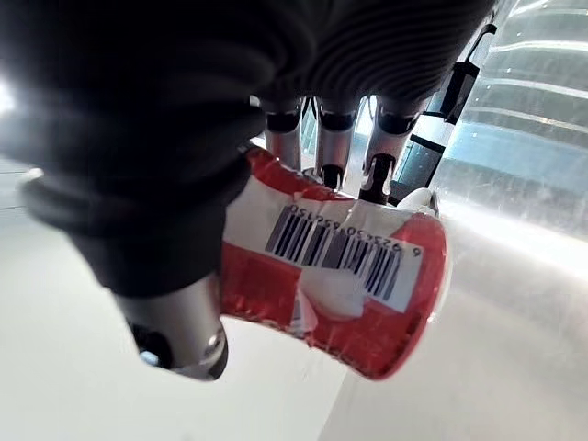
**The tub @ 343,279 is how far from the camera? In cm, please. Roughly is fine.**
about 9 centimeters

**I need to know which is nearer the camera, the spot at 263,418 or the spot at 373,310.**
the spot at 373,310

**How much distance separates the camera from the spot at 438,325? In cm, please. Roughly is fine.**
about 24 centimeters

**I want to know how far the spot at 411,294 is from the camera. In cm, please. Roughly is fine.**
about 8 centimeters

**What's the camera depth reading for the spot at 238,313? In cm, please. Roughly is fine.**
about 9 centimeters

**Where along the depth axis is the spot at 247,239, counting from the camera? In cm, please. Roughly is fine.**
about 9 centimeters

**Give me the range from the camera to the spot at 423,298. In cm, please. Roughly is fine.**
about 8 centimeters

